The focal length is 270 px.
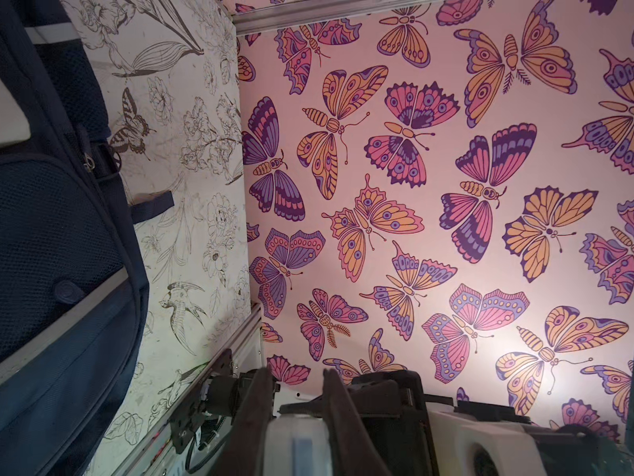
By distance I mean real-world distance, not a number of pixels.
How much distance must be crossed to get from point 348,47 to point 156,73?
453 mm

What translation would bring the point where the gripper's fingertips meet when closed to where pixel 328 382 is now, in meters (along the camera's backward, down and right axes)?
(-0.012, 0.005, 0.011)

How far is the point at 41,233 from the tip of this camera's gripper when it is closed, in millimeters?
201

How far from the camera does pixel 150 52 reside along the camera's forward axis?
1.198ft

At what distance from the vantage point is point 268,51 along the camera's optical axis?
2.196ft

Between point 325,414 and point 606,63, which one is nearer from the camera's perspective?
point 325,414

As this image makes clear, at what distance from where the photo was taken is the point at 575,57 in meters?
0.566

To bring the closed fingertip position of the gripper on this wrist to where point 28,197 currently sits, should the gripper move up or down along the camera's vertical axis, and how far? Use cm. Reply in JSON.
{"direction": "up", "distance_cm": 7.3}

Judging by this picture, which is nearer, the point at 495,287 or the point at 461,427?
the point at 461,427

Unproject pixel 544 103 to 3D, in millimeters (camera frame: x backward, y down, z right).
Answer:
(-590, -266, 478)

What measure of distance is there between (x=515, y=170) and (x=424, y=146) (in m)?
0.199

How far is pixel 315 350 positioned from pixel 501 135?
696 mm

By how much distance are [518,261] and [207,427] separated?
759 millimetres

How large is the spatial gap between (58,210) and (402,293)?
0.695m

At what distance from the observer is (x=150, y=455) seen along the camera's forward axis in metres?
0.060

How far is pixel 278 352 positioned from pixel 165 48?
75.3 centimetres

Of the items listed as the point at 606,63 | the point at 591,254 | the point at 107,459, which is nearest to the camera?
the point at 107,459

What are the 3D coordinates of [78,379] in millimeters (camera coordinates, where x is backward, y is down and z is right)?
(-200, 105, -189)

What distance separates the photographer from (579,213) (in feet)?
2.024

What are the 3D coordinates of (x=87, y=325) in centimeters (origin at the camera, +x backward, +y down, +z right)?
(-19.3, 6.3, -17.6)

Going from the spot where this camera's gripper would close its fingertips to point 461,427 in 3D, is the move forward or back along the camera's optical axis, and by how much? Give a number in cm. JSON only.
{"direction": "back", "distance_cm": 2.1}

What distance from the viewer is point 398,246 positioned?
700mm

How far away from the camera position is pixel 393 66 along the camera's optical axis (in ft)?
2.057

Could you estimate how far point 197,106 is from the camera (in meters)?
0.476

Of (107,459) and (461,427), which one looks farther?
(107,459)

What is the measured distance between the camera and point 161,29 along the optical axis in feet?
1.260

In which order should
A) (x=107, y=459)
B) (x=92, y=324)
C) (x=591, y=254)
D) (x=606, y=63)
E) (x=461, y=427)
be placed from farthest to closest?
(x=591, y=254), (x=606, y=63), (x=107, y=459), (x=92, y=324), (x=461, y=427)
